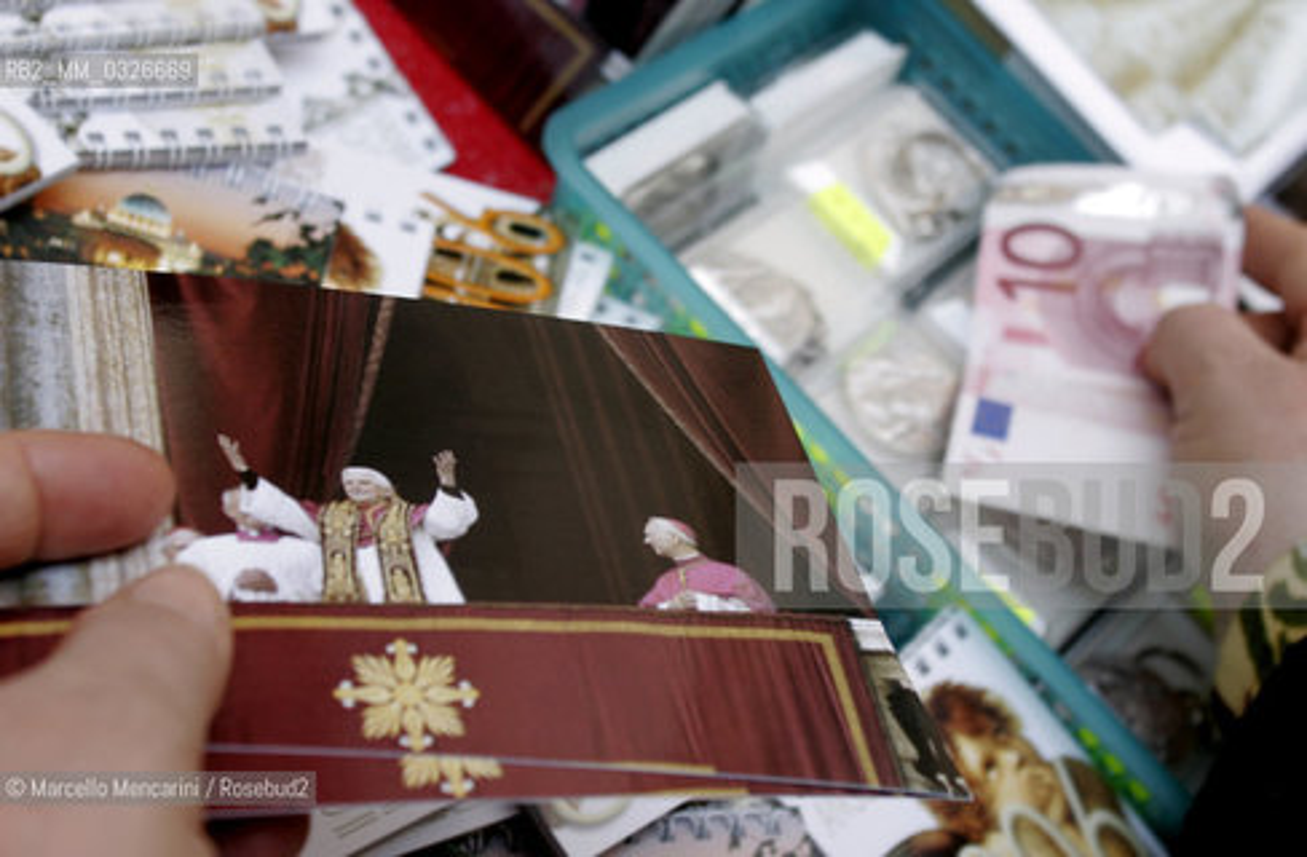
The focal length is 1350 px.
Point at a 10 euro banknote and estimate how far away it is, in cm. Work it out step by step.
Position in the image: (1086, 338)
Opposite edges: (1040, 515), (1128, 170)
Apparent size = √((1128 - 1040)² + (515 - 170)²) = 356 px
True size ≈ 6.7 cm
Depth = focal length · true size / apparent size = 1350 · 6.7 / 356 = 25.4 cm
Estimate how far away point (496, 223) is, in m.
0.244
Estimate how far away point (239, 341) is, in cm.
16.2
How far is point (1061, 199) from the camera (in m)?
0.264
